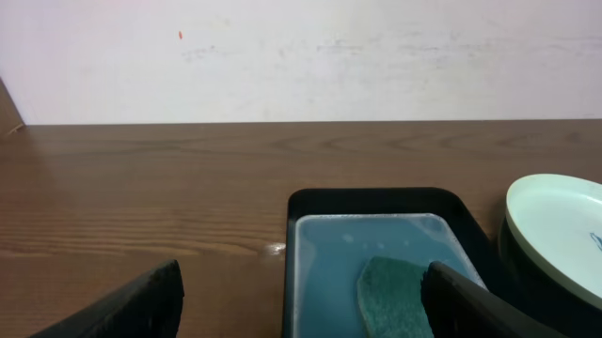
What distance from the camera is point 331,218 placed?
0.351m

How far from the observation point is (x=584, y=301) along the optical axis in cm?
26.0

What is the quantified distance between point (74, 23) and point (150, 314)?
2.151 feet

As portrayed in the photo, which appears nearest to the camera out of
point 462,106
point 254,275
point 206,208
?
point 254,275

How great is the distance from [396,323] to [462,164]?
0.326m

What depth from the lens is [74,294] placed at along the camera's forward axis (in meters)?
0.273

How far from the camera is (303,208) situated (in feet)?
1.161

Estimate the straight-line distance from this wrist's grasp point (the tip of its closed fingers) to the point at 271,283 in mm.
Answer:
205

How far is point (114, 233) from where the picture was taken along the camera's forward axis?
34.0 cm

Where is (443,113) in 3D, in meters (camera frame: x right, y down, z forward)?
(0.291, -0.118, 0.634)

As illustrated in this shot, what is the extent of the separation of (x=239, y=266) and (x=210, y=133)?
330 millimetres

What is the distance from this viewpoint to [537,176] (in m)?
0.375

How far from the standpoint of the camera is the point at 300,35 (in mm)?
563

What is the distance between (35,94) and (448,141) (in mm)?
788

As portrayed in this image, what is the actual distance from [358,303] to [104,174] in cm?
40.3

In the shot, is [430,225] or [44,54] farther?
[44,54]

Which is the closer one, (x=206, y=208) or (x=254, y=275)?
(x=254, y=275)

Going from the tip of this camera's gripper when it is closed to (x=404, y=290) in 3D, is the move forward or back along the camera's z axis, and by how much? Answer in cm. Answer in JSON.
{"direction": "forward", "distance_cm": 14.9}

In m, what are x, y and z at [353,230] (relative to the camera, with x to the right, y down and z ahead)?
(0.054, 0.066, 0.334)

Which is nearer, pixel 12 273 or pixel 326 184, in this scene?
pixel 12 273

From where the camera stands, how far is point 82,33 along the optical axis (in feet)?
1.777

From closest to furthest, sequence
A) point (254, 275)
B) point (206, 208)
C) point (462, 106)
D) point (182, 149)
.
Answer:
point (254, 275) < point (206, 208) < point (182, 149) < point (462, 106)

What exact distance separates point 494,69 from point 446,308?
2.140 ft

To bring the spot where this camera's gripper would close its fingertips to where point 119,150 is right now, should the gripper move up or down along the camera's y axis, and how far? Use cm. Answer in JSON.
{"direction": "up", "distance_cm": 6.6}

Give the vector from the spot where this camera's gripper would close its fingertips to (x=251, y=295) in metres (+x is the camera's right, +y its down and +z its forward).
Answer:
(-0.046, 0.079, 0.179)

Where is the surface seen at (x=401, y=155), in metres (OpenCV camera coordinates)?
(0.158, -0.023, 0.497)

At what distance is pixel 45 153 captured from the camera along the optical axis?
1.648 feet
